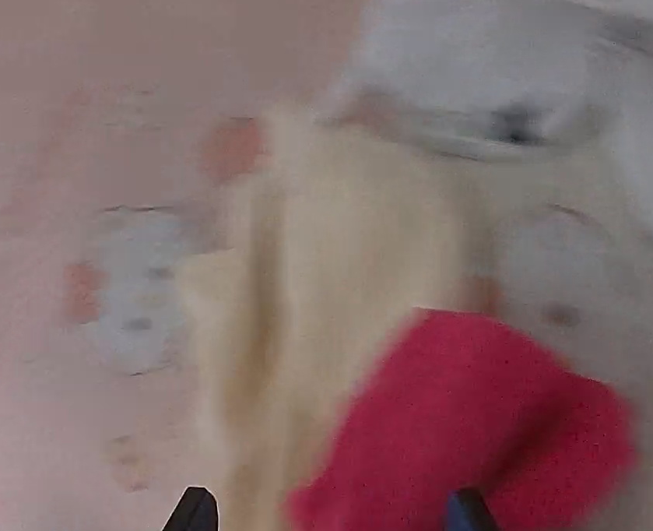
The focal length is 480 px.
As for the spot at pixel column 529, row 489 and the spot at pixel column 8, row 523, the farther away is the spot at pixel column 8, row 523.
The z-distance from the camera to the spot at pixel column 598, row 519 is 12.5 cm.
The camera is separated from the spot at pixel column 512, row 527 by 10.9 cm.
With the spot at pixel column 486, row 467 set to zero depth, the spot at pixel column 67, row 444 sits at 33.7 cm.
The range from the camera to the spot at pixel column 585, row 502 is 11.0 cm.
